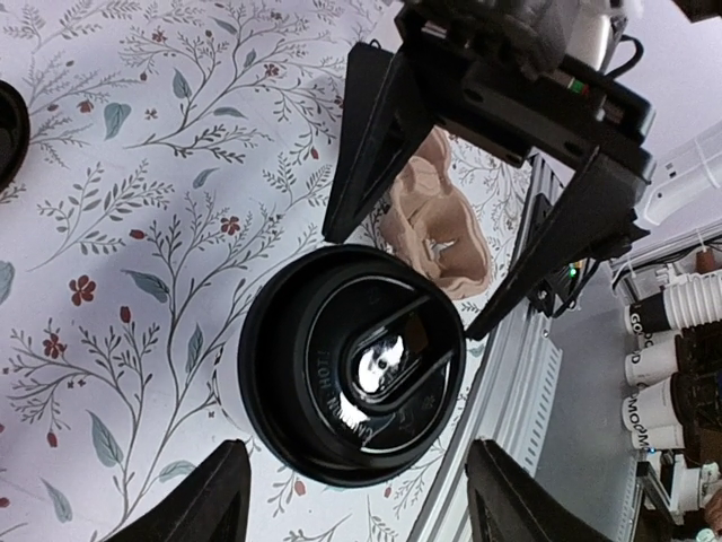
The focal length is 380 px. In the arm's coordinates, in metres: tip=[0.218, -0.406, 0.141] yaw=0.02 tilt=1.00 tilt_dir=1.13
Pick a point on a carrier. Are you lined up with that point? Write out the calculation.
Carrier: at (440, 232)
Where the gripper would land, going straight down: (335, 456)
Offset right in the picture: about 0.170 m
Offset up in the picture: about 0.173 m
Picture right, in the arm's axes = (cos(yaw), sin(yaw)) = (cos(0.02), sin(0.02)) = (1.000, 0.020)
Picture up, in the arm's axes = (-sin(yaw), cos(yaw)) = (-0.020, 1.000)
Move = offset right * picture right + offset up * picture up = 0.170 * (1.000, 0.020) + 0.173 * (-0.020, 1.000) = (0.167, 0.176) m
Goal = tip + move = (0.218, -0.406) + (0.167, 0.176) = (0.385, -0.230) m
Length of the move = sqrt(0.167^2 + 0.176^2) = 0.243 m
Lined up (within 0.02 m)? 0.243 >= 0.02, so no
